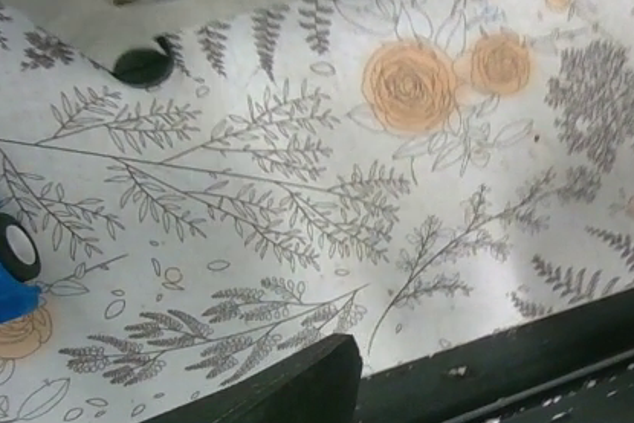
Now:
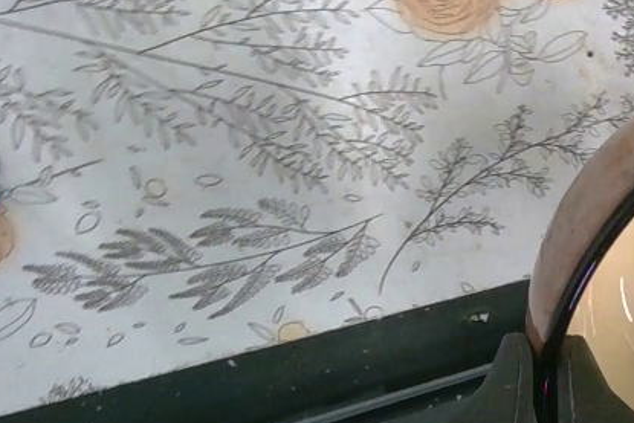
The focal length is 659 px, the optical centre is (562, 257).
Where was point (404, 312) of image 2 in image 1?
[389, 369]
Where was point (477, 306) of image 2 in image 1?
[454, 360]
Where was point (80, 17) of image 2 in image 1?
[110, 138]
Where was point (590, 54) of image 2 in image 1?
[537, 137]
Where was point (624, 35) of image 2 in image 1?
[564, 121]
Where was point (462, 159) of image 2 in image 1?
[433, 233]
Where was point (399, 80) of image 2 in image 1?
[377, 170]
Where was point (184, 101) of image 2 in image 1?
[196, 200]
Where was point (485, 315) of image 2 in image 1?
[462, 368]
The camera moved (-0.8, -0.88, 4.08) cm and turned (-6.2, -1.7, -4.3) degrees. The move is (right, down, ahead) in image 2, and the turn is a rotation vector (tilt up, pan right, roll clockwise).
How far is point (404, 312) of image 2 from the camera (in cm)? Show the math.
In image 1: (389, 369)
Lens distortion: small
Without the rotation = (389, 369) rotated by (6.2, 1.7, 4.3) degrees = (406, 284)
Disparity in y = 284 - 312 = -28 px
Pixels from centre = 284 - 257 = 27 px
Depth = (focal length * move down - pixels from centre * move ahead) / disparity = (659 * (-0.88) - 27 * 4.08) / (-28) = (-579.92 - 110.16) / (-28) = -690.08 / (-28) = 24.6 cm
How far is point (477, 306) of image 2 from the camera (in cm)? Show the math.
In image 1: (454, 360)
Lens distortion: small
Without the rotation = (454, 360) rotated by (6.2, 1.7, 4.3) degrees = (470, 280)
Disparity in y = 280 - 306 = -26 px
Pixels from centre = 280 - 257 = 23 px
Depth = (focal length * move down - pixels from centre * move ahead) / disparity = (659 * (-0.88) - 23 * 4.08) / (-26) = (-579.92 - 93.84) / (-26) = -673.76 / (-26) = 25.9 cm
